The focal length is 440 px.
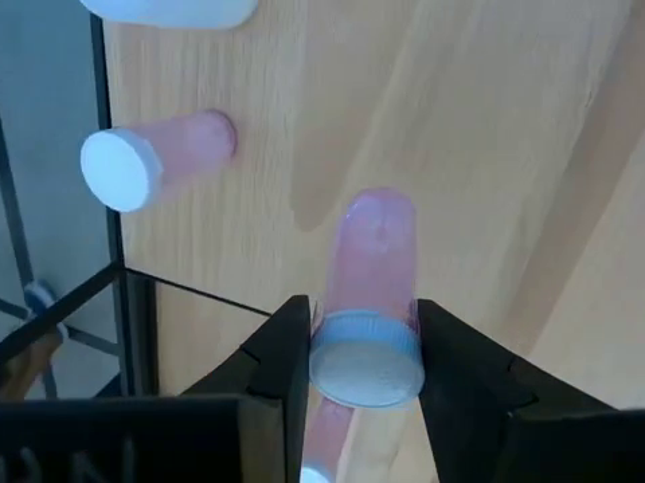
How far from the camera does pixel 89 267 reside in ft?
5.07

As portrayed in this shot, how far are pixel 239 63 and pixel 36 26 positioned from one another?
4.567 feet

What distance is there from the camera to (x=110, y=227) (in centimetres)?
143.6

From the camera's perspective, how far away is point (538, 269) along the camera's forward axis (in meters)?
0.22

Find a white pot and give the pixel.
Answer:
[165, 12]

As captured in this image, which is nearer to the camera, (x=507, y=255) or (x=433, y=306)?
(x=433, y=306)

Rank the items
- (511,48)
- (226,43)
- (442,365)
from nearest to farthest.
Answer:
1. (442,365)
2. (511,48)
3. (226,43)

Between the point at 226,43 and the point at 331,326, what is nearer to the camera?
the point at 331,326

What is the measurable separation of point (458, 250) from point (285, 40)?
10.8cm

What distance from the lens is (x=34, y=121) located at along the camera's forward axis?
134.7 cm

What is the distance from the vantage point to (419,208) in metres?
0.18

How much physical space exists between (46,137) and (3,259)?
2.142 feet

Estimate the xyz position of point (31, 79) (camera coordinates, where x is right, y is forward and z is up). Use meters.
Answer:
(-0.859, 1.289, 0.479)

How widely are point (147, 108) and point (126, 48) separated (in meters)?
0.03

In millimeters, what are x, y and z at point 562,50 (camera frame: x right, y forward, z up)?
(79, 140, 63)

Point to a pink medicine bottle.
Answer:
(368, 287)

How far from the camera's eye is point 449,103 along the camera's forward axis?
0.16m

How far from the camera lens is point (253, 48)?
172 mm

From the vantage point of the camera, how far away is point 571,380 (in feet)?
0.78
